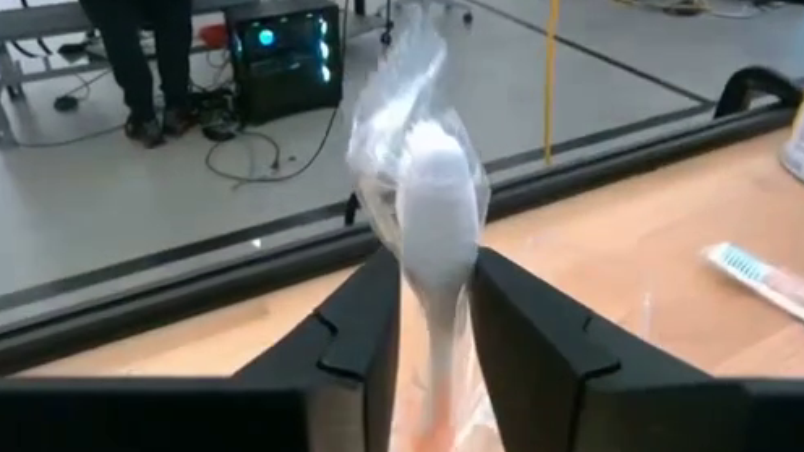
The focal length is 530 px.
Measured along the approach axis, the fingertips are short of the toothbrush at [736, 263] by 0.201 m.
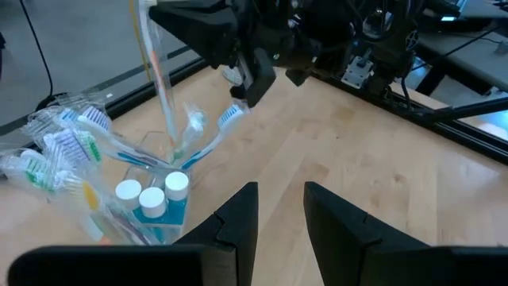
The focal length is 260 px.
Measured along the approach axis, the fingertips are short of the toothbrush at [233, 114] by 0.132 m.
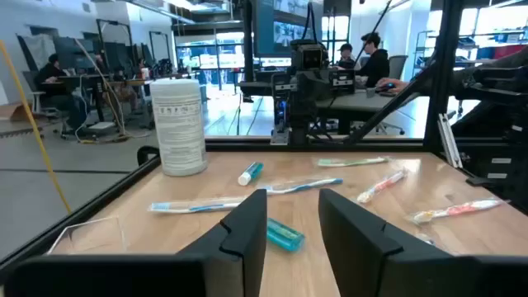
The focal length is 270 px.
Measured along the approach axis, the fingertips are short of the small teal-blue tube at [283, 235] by 0.208 m.
